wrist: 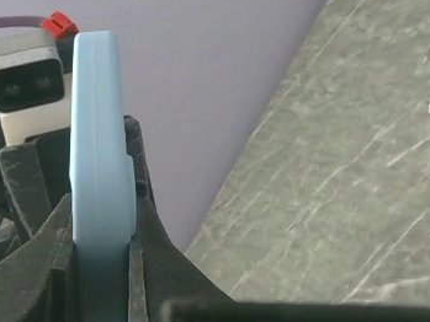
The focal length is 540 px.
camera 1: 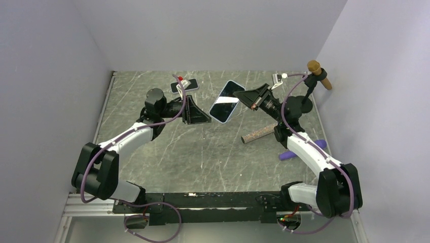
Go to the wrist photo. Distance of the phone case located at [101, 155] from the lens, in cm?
11.1
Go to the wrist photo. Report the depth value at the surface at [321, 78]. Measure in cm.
75.1
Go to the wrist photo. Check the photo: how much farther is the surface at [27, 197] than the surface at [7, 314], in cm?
21.5
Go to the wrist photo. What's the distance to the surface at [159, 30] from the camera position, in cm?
80.7
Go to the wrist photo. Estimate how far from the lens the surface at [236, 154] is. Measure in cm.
88.0
